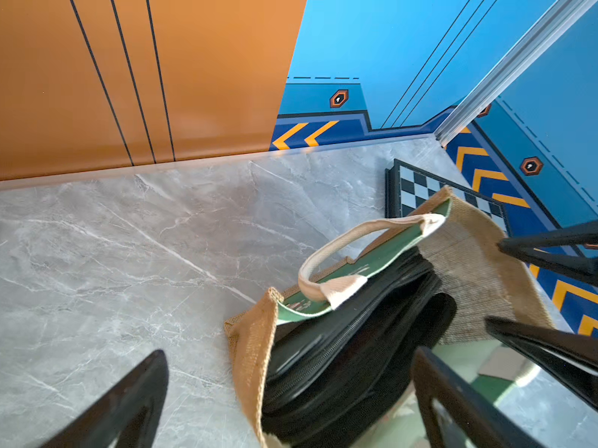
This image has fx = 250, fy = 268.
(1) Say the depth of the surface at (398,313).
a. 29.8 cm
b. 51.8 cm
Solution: a. 29.8 cm
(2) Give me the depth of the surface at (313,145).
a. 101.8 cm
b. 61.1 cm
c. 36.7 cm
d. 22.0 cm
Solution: b. 61.1 cm
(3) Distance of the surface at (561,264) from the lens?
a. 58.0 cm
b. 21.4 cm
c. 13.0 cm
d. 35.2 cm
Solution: b. 21.4 cm
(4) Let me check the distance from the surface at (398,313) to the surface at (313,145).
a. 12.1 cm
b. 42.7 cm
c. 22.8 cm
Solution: b. 42.7 cm
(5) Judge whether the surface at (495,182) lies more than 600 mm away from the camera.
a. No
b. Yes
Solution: b. Yes
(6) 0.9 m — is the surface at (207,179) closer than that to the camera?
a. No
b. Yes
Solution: b. Yes
